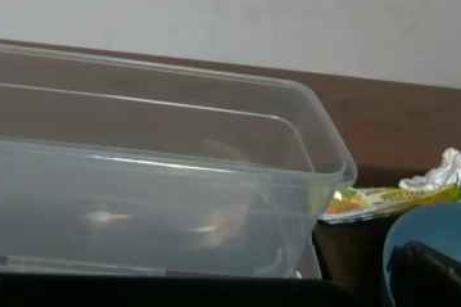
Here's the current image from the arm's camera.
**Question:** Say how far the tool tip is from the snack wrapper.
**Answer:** 31.0 centimetres

